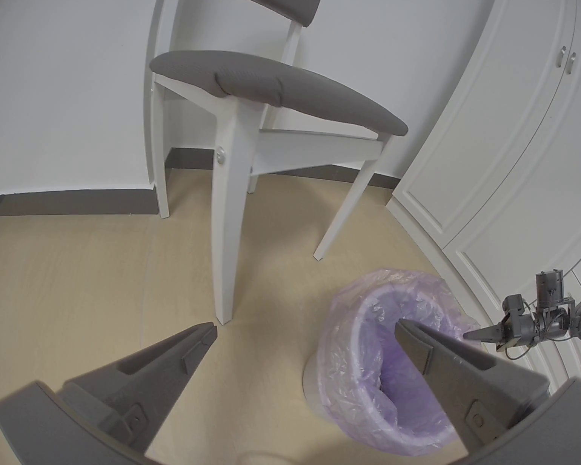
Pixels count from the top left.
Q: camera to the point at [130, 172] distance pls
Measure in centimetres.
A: roughly 42.2 centimetres
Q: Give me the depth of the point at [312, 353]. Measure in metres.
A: roughly 0.401 metres
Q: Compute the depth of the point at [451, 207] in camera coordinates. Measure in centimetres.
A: roughly 66.6 centimetres
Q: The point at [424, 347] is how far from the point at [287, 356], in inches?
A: roughly 15.4 inches
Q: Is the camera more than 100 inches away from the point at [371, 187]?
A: no
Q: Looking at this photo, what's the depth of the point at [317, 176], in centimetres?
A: roughly 99.5 centimetres
